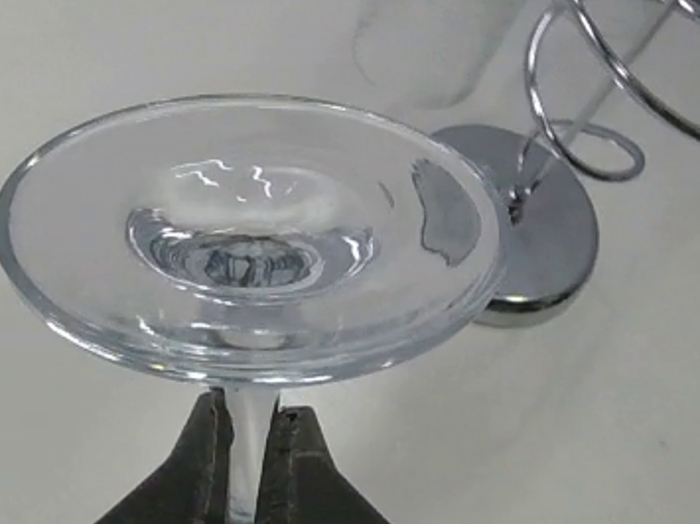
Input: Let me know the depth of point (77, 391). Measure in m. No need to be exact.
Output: 0.40 m
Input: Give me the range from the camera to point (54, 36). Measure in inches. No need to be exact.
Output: 20 in
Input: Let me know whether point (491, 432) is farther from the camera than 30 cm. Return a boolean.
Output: true
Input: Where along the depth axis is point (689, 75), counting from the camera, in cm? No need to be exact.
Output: 66 cm
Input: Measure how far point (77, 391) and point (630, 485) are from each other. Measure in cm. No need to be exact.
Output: 33 cm
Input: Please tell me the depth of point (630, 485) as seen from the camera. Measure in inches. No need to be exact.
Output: 18 in
